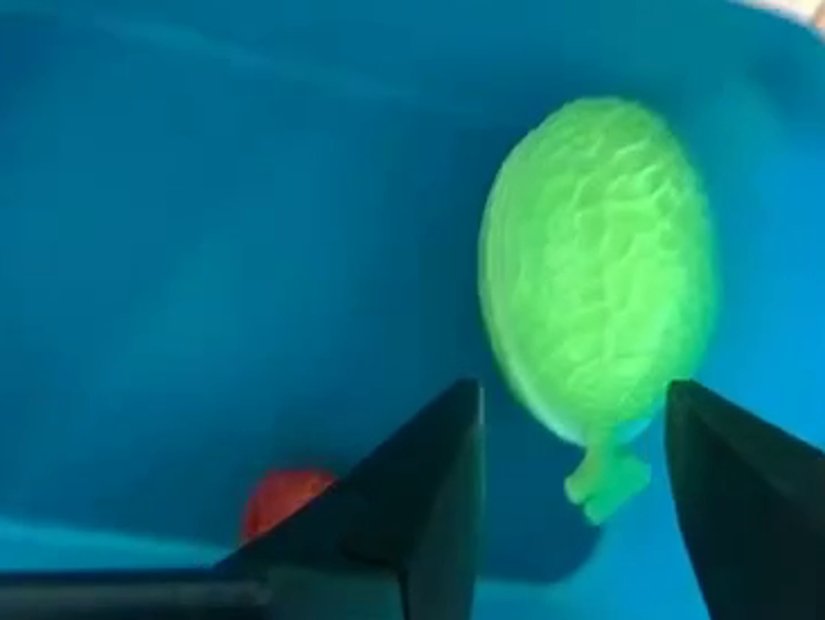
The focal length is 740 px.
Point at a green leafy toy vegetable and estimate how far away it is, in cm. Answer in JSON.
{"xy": [600, 289], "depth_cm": 13.4}
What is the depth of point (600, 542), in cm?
17.6
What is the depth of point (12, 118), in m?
0.154
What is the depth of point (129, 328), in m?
0.156
